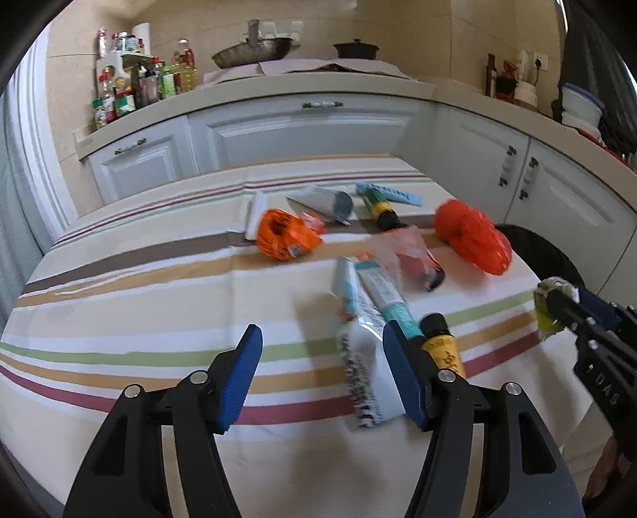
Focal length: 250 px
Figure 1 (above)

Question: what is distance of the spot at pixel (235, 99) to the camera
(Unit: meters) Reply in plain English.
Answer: The estimated depth of the spot at pixel (235, 99) from the camera is 0.52 m.

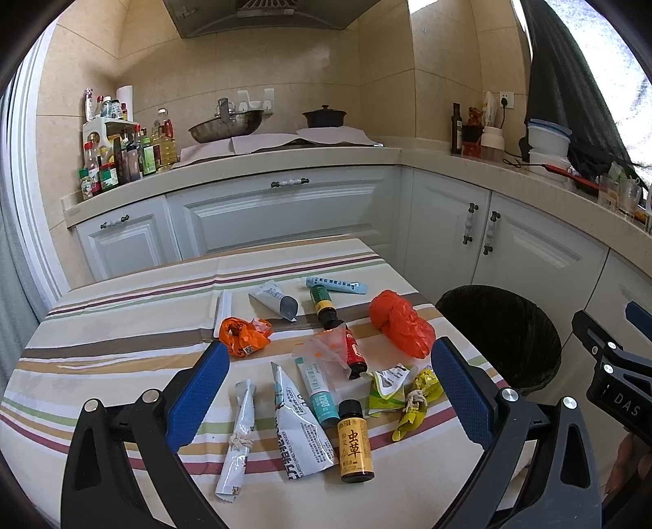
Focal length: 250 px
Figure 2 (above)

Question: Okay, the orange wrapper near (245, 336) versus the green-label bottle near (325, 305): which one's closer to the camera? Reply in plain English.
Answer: Between the orange wrapper near (245, 336) and the green-label bottle near (325, 305), the one that comes first in depth is the orange wrapper.

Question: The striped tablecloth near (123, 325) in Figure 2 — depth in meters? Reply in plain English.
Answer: The depth at the striped tablecloth near (123, 325) in Figure 2 is 0.28 m.

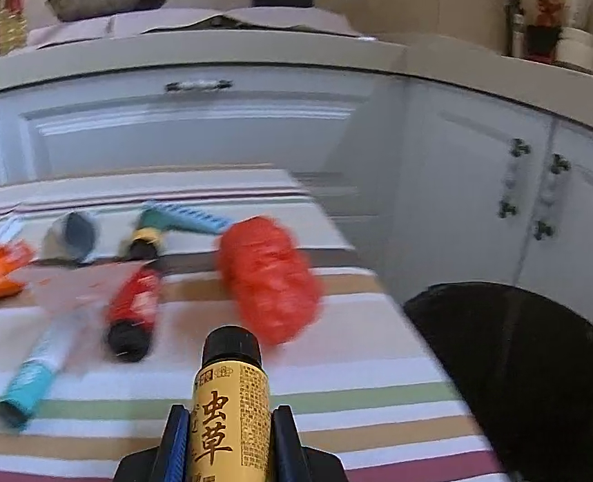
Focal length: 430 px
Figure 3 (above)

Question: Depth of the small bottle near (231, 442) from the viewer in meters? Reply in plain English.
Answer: The small bottle near (231, 442) sits 0.09 m from the camera.

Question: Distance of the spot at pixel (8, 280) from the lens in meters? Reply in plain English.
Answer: The spot at pixel (8, 280) sits 0.21 m from the camera.

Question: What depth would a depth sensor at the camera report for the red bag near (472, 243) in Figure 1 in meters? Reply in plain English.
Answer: The distance between the camera and the red bag near (472, 243) in Figure 1 comes out to 0.18 m.

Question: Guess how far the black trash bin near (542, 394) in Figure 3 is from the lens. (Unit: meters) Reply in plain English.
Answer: In camera coordinates, the black trash bin near (542, 394) in Figure 3 has a depth of 0.39 m.

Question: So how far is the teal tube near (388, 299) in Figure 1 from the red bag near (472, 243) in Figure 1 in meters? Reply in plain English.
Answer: The estimated distance from the red bag near (472, 243) in Figure 1 to the teal tube near (388, 299) in Figure 1 is 0.10 m.

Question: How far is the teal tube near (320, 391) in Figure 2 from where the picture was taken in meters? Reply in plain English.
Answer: The picture puts the teal tube near (320, 391) in Figure 2 at a depth of 0.20 m.

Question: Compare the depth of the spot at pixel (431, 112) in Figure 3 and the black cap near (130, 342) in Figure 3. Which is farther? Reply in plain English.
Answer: Ranking the spot at pixel (431, 112) in Figure 3 and the black cap near (130, 342) in Figure 3 by depth, the farther comes out as the spot at pixel (431, 112) in Figure 3.

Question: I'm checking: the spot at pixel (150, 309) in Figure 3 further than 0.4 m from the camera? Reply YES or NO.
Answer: NO

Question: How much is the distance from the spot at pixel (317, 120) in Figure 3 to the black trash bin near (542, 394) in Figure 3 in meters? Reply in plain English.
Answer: The distance of the spot at pixel (317, 120) in Figure 3 from the black trash bin near (542, 394) in Figure 3 is about 0.62 m.

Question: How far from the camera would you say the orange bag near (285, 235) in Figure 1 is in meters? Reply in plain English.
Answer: From where the picture was taken, the orange bag near (285, 235) in Figure 1 is about 0.19 m away.

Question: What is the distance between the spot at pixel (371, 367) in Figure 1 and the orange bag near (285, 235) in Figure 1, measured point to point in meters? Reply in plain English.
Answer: Measured in 3D, the distance from the spot at pixel (371, 367) in Figure 1 to the orange bag near (285, 235) in Figure 1 is 0.12 m.

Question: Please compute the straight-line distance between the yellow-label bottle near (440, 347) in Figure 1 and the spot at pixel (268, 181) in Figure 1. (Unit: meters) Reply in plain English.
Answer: The 3D distance between the yellow-label bottle near (440, 347) in Figure 1 and the spot at pixel (268, 181) in Figure 1 comes to 0.32 m.

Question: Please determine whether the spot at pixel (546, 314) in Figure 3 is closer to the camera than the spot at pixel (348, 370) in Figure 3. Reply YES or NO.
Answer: NO

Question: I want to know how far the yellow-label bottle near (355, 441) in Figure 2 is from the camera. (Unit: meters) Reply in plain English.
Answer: The yellow-label bottle near (355, 441) in Figure 2 sits 0.15 m from the camera.

